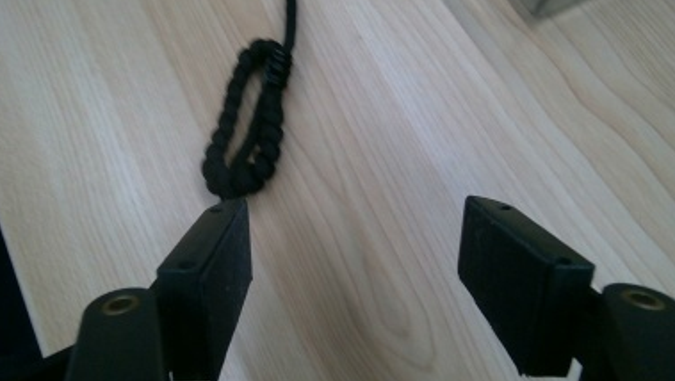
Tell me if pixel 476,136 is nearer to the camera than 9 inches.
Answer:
Yes.
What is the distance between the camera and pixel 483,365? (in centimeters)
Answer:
The camera is 14 centimeters from pixel 483,365.
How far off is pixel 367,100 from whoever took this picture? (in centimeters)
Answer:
Maybe 16 centimeters.
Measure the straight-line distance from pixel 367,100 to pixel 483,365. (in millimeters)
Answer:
approx 109 millimeters
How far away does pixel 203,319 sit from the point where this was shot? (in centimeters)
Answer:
Approximately 7 centimeters.
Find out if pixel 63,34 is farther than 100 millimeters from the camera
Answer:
Yes.
